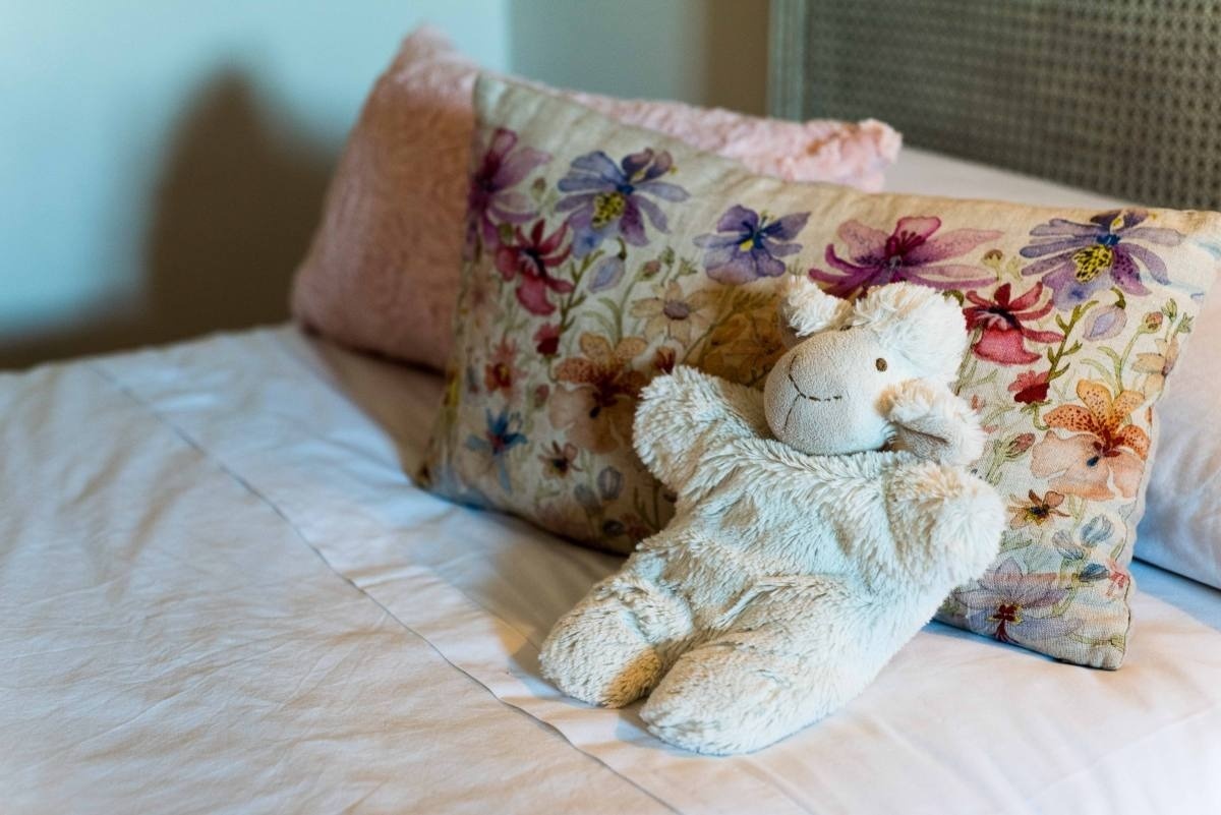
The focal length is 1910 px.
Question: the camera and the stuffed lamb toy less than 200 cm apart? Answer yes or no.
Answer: yes

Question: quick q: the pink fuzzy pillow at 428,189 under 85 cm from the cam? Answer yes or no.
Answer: no

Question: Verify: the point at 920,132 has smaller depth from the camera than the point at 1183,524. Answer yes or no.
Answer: no

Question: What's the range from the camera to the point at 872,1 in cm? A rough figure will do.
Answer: about 157 cm

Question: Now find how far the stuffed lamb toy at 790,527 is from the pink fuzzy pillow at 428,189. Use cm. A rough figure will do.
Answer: about 53 cm

